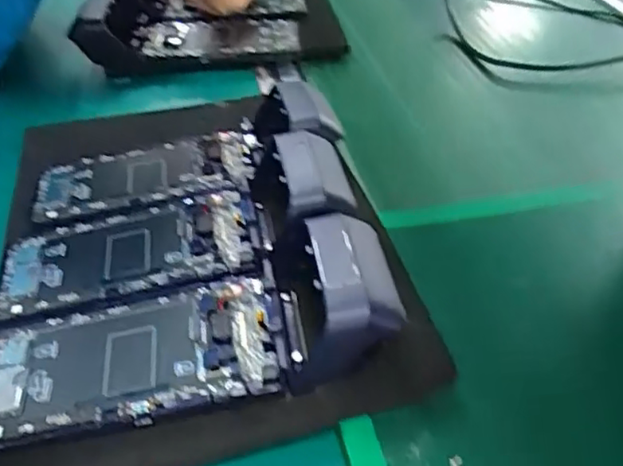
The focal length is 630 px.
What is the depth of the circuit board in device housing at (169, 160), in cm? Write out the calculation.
Edges: (37, 183), (340, 122)
Actual size ~ 22.1 cm
Apparent size = sqrt((340 - 37)**2 + (183 - 122)**2) = 309 px
Depth = focal length * actual size / apparent size = 630 * 22.1 / 309 = 45.1 cm
